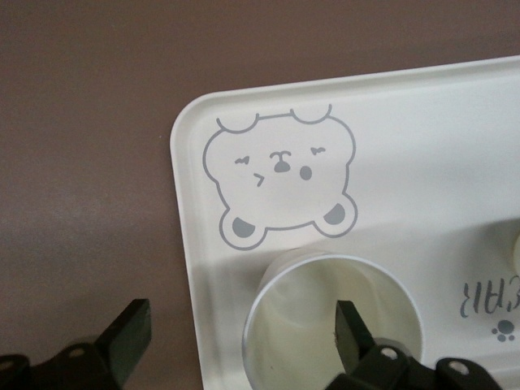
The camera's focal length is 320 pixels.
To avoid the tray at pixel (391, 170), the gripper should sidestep left.
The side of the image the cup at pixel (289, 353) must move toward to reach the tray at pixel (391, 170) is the right.
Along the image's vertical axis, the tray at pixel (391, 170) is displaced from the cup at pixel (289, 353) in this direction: up.
